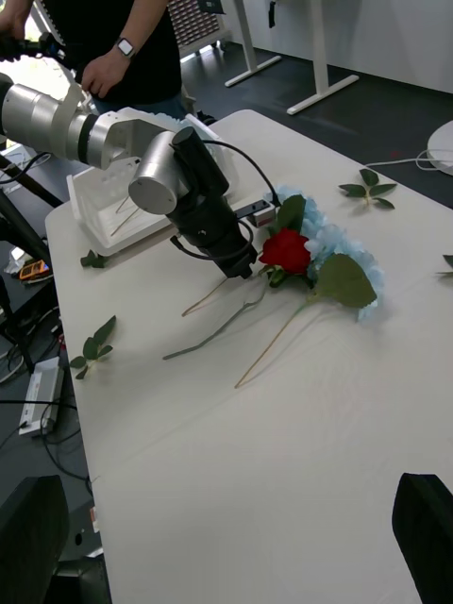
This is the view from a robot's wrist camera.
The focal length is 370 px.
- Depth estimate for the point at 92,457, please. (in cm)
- 54.7 cm
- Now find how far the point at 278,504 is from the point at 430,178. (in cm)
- 187.6 cm
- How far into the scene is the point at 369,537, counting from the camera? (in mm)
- 385 mm
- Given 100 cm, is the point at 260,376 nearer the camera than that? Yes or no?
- yes
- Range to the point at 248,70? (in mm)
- 3420 mm
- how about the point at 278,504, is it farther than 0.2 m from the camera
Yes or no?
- yes
